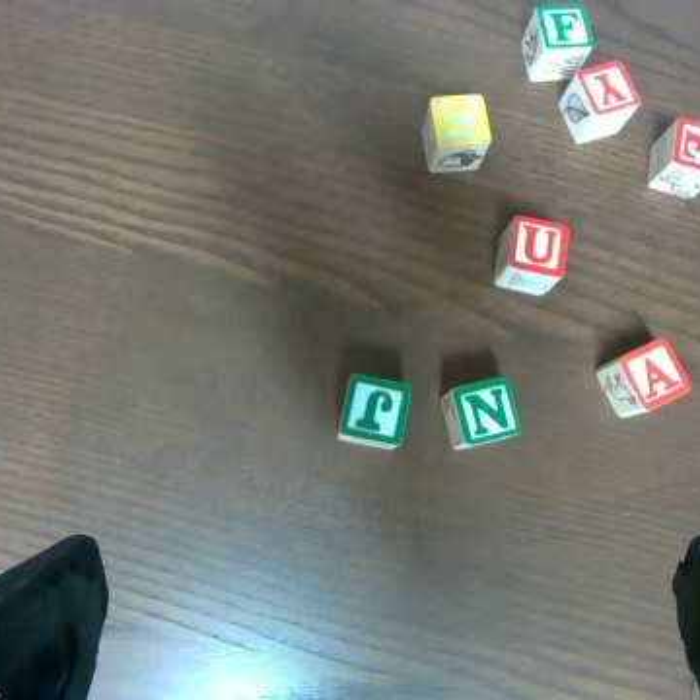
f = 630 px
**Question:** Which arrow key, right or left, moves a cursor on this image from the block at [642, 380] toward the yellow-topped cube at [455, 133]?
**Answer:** left

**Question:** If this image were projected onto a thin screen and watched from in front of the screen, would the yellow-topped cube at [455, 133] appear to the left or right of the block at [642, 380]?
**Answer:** left

